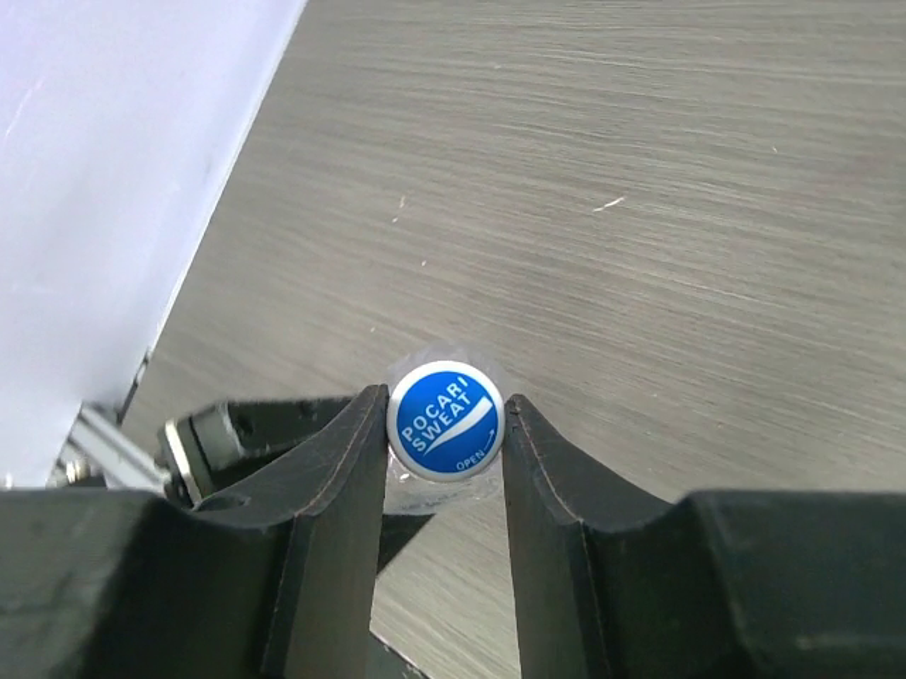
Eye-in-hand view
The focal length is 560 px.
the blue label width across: 2.4 cm
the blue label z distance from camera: 13.4 cm
